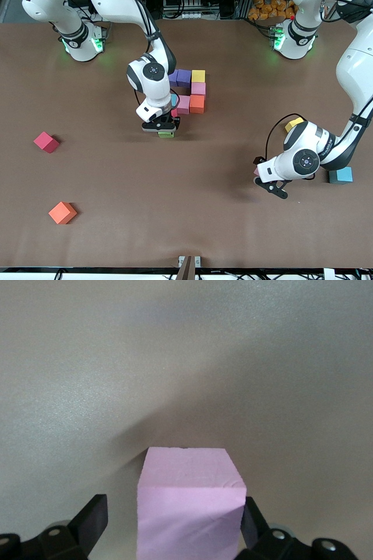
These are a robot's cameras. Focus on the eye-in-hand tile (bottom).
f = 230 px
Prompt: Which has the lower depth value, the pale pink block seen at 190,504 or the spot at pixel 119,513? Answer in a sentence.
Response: In this photo, of the pale pink block seen at 190,504 and the spot at pixel 119,513, the one closer to the camera is the pale pink block seen at 190,504.

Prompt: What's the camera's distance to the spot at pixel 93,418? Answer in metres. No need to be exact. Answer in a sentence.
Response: Relative to the camera, the spot at pixel 93,418 sits at a depth of 0.17 metres.

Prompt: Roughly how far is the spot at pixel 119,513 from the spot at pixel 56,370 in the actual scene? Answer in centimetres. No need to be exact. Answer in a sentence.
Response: The distance of the spot at pixel 119,513 from the spot at pixel 56,370 is about 13 centimetres.

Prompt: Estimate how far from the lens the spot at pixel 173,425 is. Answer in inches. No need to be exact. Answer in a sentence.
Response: The distance from the camera to the spot at pixel 173,425 is 7 inches.

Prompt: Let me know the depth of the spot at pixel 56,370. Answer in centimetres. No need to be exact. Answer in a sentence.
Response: Relative to the camera, the spot at pixel 56,370 sits at a depth of 16 centimetres.

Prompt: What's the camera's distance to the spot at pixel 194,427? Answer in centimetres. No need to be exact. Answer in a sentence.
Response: The estimated depth of the spot at pixel 194,427 from the camera is 18 centimetres.

